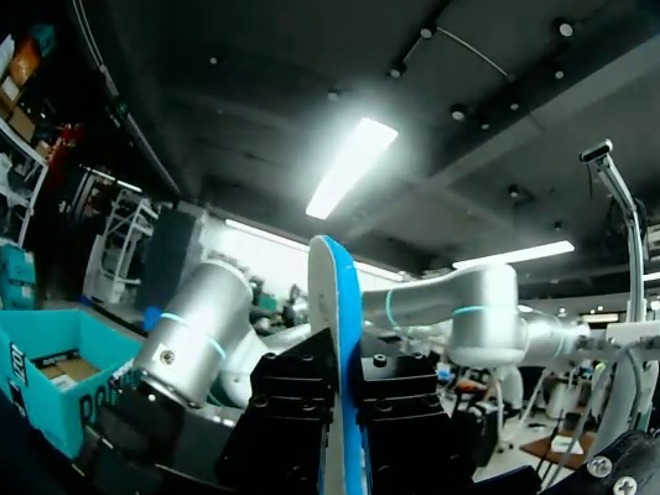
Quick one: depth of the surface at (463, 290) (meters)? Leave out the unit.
0.403

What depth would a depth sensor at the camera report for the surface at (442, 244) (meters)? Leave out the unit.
3.877

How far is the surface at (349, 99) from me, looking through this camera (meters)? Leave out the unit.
1.934

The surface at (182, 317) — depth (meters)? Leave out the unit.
0.258

